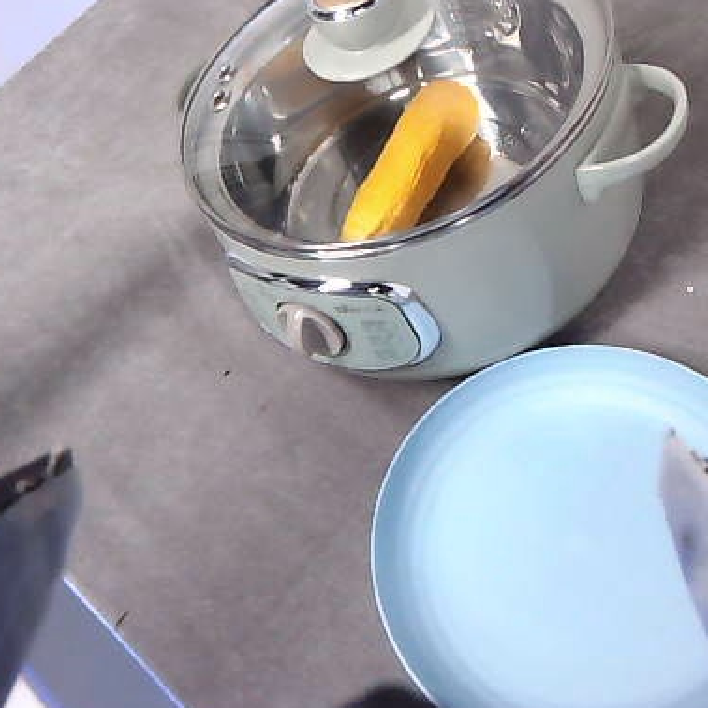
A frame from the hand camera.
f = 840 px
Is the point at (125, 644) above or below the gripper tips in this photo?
below
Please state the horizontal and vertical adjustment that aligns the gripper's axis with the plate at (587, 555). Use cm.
right: 10.0 cm; down: 18.2 cm
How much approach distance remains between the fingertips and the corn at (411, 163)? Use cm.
36.8 cm
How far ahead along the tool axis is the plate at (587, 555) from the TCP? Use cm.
21.7 cm
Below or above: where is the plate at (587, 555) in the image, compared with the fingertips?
below
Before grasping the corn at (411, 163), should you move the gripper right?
yes
